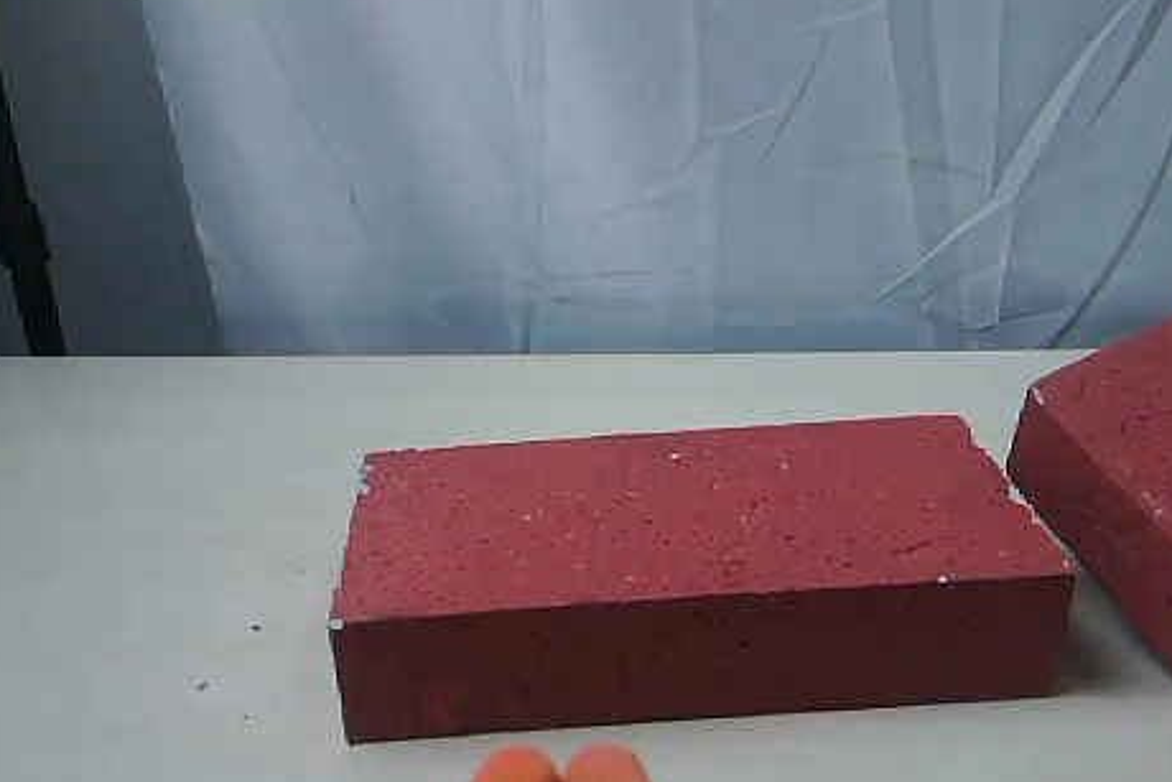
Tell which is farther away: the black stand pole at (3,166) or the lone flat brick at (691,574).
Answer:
the black stand pole
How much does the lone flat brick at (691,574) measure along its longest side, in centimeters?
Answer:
23.4 cm
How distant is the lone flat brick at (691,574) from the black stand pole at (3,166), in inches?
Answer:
21.1 in
